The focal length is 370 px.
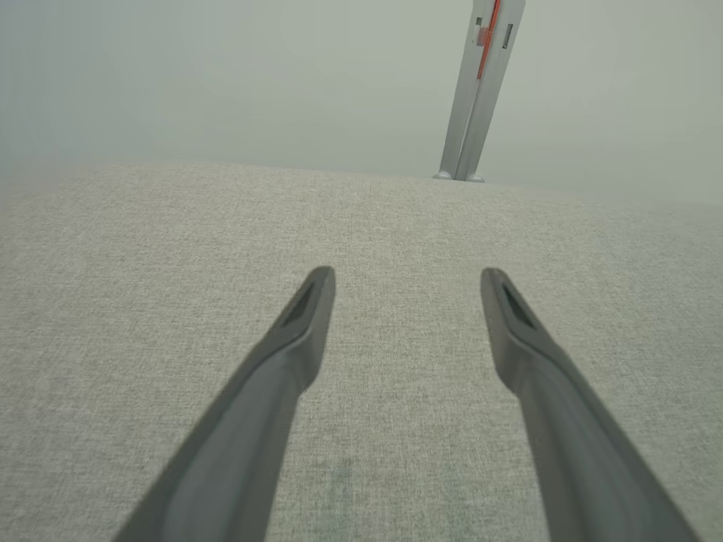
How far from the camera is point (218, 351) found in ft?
0.685

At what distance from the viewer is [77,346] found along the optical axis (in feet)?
0.685

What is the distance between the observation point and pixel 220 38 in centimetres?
56.8

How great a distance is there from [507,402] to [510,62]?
1.944ft

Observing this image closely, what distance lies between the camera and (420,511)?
157 millimetres

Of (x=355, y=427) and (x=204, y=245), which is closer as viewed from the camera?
(x=355, y=427)

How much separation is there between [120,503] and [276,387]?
13.8cm

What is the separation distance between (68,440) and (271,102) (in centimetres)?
58.5

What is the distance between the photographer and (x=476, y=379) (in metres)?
0.202

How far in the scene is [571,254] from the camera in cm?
29.5

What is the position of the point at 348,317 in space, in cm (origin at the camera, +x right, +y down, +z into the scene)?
(-0.8, 2.9, 23.1)

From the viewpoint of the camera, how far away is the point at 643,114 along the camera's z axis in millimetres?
614

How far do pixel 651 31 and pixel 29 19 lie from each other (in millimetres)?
980

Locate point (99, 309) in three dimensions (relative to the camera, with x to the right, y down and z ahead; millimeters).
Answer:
(-155, 22, 228)

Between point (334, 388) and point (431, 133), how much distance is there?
0.576 m

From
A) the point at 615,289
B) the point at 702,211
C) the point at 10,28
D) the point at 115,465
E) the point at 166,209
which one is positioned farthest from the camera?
the point at 10,28

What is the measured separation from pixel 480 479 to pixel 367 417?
6.0 centimetres

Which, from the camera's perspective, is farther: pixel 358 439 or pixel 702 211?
pixel 702 211

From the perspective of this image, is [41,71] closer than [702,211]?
No

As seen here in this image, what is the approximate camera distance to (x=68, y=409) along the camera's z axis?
183 mm

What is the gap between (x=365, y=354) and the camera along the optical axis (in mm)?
210

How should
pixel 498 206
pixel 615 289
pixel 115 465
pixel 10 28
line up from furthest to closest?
1. pixel 10 28
2. pixel 498 206
3. pixel 615 289
4. pixel 115 465

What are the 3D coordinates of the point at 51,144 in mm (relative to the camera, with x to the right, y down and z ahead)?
(-559, -230, 682)
